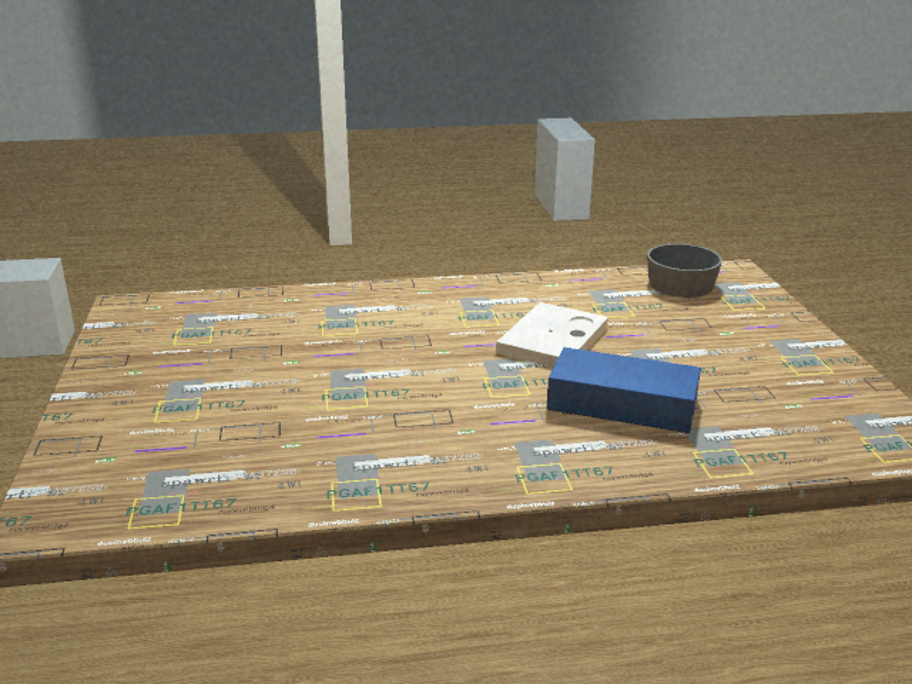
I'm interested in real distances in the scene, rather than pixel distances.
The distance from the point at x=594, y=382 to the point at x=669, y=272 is 33.1 cm.
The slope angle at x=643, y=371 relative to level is 0°.
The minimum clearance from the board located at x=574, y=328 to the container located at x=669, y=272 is 13.3 cm.
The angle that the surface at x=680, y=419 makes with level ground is 90°.
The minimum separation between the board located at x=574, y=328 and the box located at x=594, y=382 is 1.7 cm.
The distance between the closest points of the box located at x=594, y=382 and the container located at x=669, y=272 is 25.7 cm.
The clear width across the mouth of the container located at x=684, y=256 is 9.1 cm.
